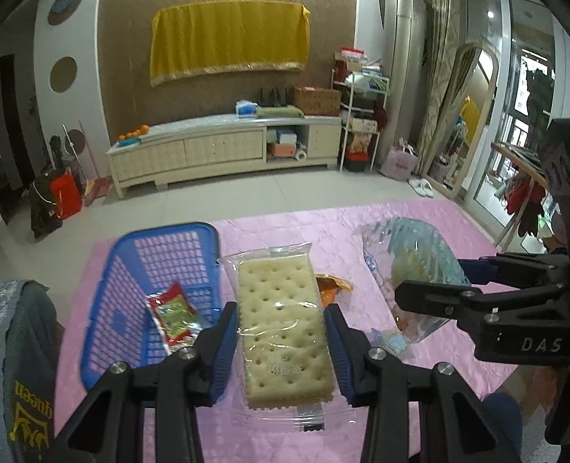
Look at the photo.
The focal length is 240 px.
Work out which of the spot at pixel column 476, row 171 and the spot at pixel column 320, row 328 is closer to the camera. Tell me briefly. The spot at pixel column 320, row 328, I think.
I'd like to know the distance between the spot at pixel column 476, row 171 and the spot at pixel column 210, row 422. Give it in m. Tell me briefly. 2.28 meters
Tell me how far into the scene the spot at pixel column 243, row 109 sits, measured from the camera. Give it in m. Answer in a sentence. The depth is 1.49 meters.
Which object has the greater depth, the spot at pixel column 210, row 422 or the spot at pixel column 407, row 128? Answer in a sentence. The spot at pixel column 407, row 128 is farther.
